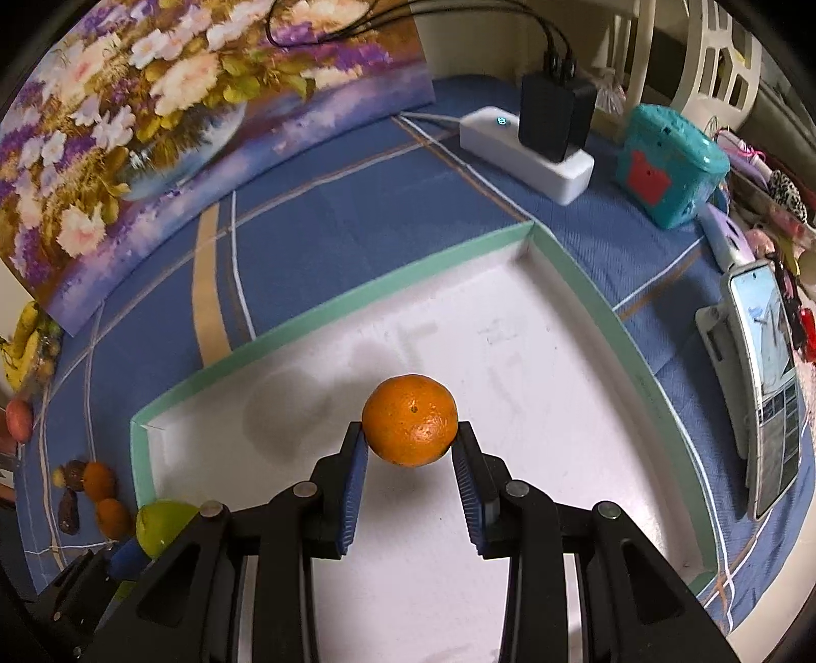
<question>how wide would u say the orange at <409, 415> is
(in mm) Answer in JSON.</question>
<answer>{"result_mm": 34}</answer>
<question>I want the one farther from the camera, the tray at <500, 316> or the orange at <409, 415>. Answer in JSON.</question>
<answer>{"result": "tray"}</answer>
<question>How far is the power strip at <488, 132> away from the tray at <500, 316>? (in mm) Answer in JSON.</question>
<answer>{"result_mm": 160}</answer>
